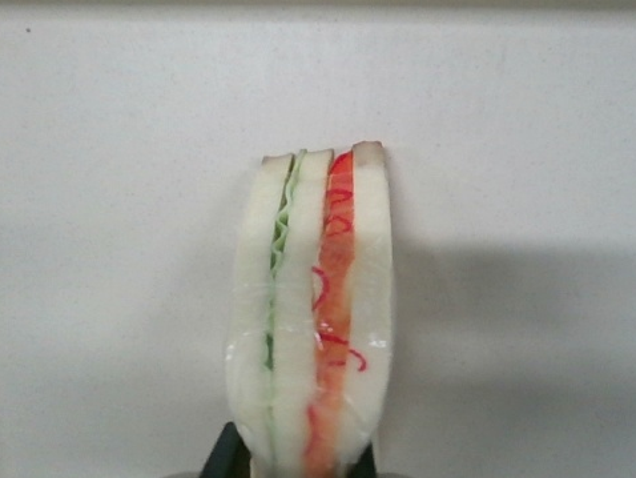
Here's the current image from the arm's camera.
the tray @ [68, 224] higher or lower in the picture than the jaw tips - higher
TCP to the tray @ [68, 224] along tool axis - 2.4 in
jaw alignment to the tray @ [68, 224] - left: 3.9 in / up: 2.7 in
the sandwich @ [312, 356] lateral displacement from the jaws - right: 0.2 in
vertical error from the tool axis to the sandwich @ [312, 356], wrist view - up: 1.5 in
